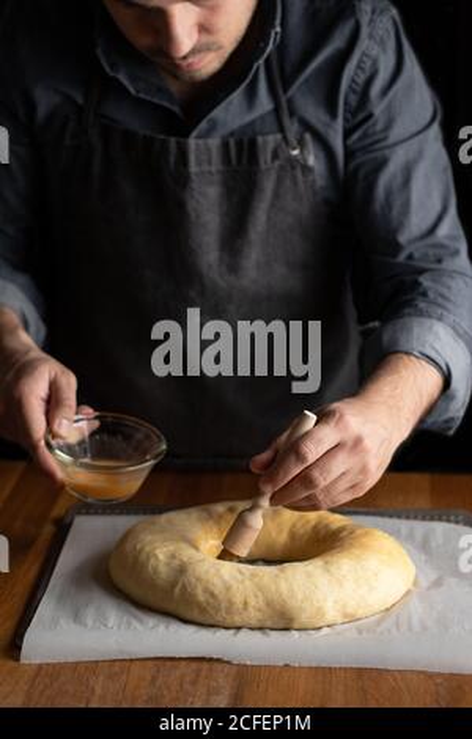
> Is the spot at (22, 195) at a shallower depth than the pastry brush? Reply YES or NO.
NO.
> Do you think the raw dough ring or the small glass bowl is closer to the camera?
That's the raw dough ring.
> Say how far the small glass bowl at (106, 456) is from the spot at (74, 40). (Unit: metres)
They're about 0.47 m apart.
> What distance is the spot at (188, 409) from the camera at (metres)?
About 2.11 m.
